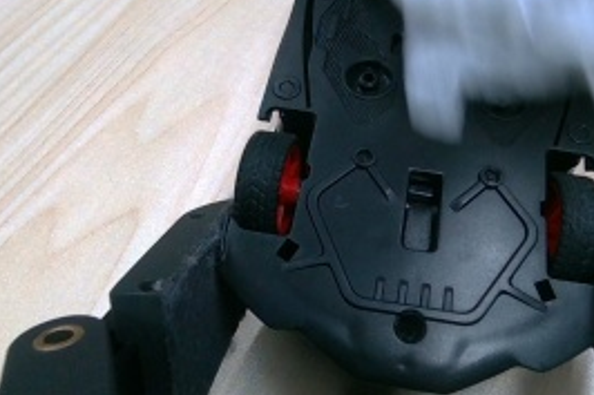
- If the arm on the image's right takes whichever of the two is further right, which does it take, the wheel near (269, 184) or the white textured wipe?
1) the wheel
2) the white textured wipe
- 2
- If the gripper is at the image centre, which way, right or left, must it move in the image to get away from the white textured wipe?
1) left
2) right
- 1
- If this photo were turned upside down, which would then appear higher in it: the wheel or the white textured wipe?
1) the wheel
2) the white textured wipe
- 1
